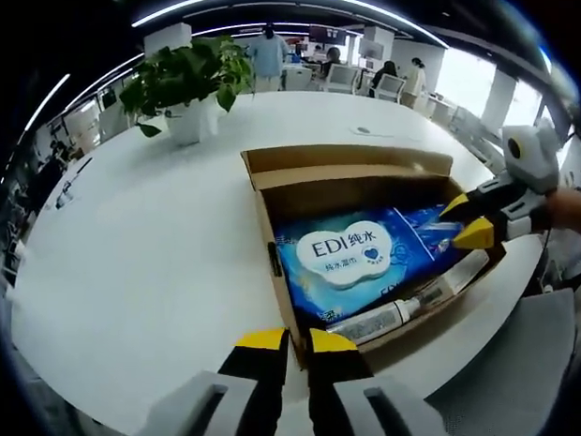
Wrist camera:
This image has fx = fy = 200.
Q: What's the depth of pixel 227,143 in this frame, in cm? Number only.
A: 44.5
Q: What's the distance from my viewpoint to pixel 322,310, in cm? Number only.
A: 16.4
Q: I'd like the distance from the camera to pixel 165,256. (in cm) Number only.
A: 23.3
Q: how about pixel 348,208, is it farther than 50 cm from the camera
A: No.
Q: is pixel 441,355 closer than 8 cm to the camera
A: No.
